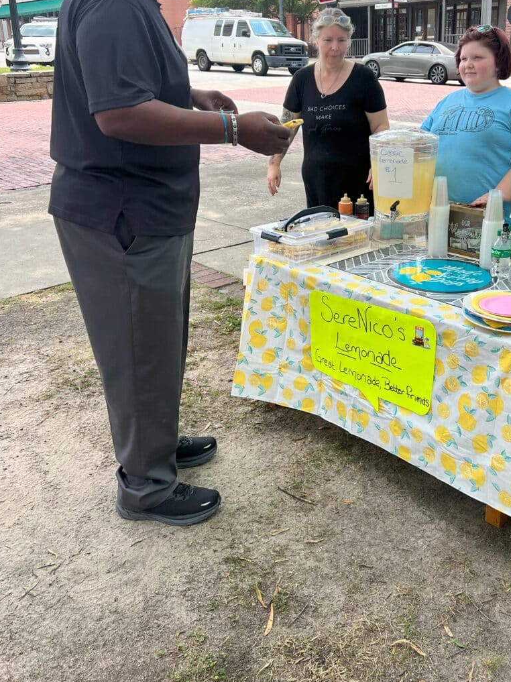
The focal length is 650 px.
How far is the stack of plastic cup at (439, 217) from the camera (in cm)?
268.6
